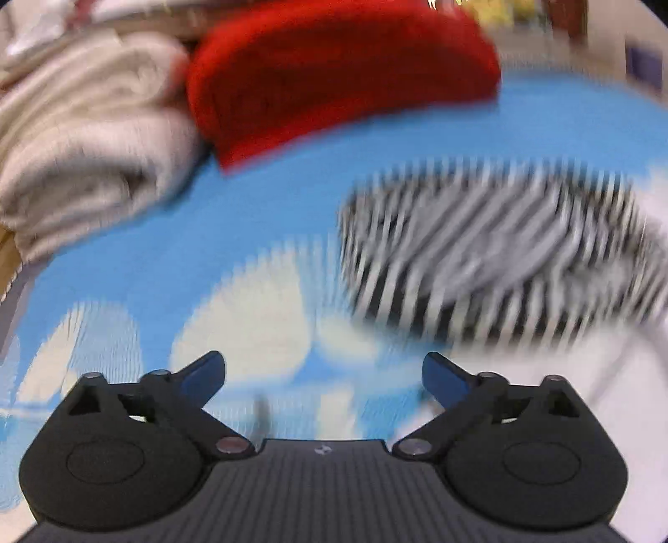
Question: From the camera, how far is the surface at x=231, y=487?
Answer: Approximately 4.7 centimeters

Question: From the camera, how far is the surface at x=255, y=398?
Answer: Approximately 20.3 centimeters

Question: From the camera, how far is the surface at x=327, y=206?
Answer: Approximately 34.7 centimeters

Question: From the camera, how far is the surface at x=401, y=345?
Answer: Approximately 20.6 centimeters

